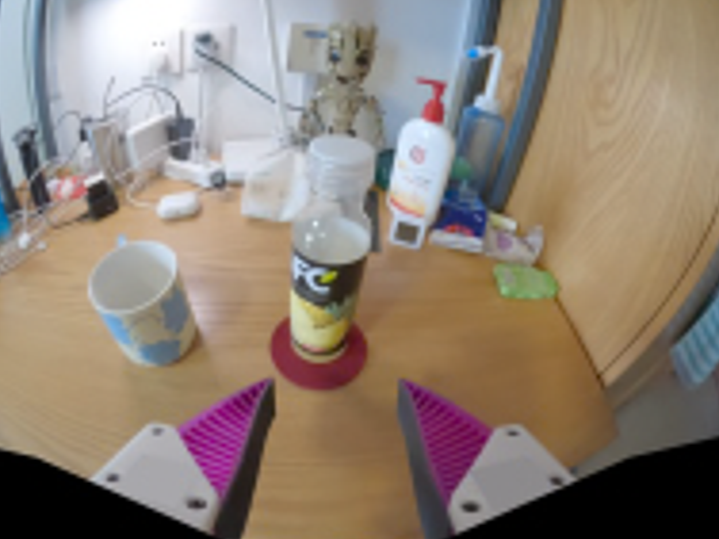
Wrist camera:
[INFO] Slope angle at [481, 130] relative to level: 87°
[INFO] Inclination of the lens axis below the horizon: 43°
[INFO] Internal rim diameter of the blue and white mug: 3.0 inches
